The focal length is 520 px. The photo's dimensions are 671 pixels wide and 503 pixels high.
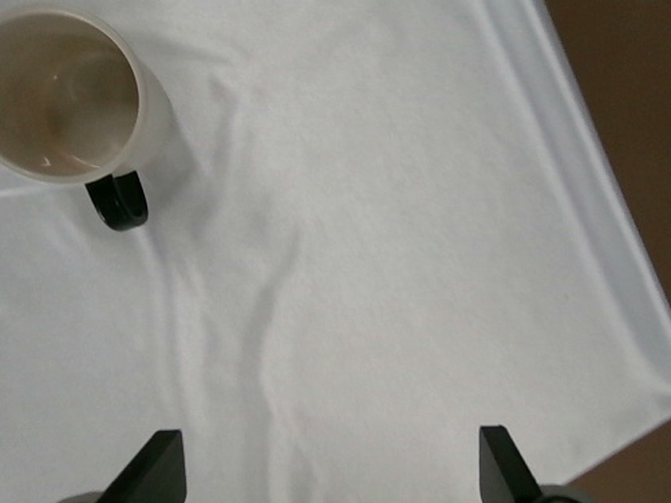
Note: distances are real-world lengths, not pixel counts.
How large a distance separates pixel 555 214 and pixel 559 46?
132 millimetres

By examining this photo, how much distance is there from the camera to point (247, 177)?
38.0cm

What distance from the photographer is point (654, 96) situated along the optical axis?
1.335 feet

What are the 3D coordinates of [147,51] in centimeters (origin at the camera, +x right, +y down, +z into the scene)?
(-12.8, -13.7, 36.1)

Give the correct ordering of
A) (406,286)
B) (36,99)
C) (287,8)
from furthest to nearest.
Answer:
(406,286) → (287,8) → (36,99)

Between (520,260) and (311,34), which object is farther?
(520,260)

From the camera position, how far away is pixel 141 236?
0.378 metres

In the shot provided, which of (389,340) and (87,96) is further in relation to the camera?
(389,340)

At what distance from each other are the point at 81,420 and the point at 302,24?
1.082 ft

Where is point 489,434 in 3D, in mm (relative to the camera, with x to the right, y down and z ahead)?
(43, 51, 141)

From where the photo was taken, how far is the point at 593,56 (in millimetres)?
397

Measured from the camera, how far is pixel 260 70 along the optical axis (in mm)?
370

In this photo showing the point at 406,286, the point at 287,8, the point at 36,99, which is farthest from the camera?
the point at 406,286

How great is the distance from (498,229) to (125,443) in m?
0.330

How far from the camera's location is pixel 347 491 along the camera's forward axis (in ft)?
1.385

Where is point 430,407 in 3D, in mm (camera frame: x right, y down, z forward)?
(78, 128, 421)

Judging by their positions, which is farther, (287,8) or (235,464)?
(235,464)

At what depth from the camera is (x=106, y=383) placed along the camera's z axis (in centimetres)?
38.9

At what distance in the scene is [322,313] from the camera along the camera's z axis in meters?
0.400

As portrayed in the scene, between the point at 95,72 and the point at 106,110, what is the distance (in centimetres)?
2.4

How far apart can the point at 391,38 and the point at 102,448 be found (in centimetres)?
37.3

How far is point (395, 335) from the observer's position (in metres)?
0.409

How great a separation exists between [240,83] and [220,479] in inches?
11.81
